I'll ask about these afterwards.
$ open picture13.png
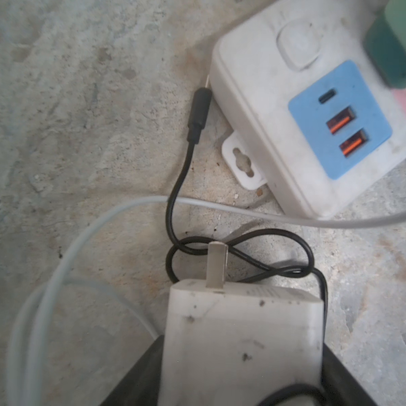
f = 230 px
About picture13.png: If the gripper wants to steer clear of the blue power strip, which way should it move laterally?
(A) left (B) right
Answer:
(A)
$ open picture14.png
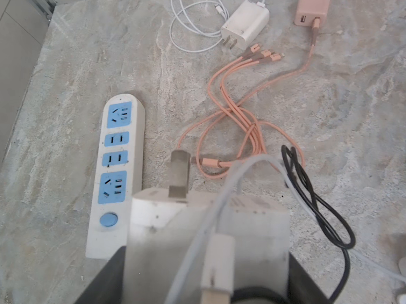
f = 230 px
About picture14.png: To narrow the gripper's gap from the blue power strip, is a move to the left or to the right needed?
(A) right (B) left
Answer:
(B)
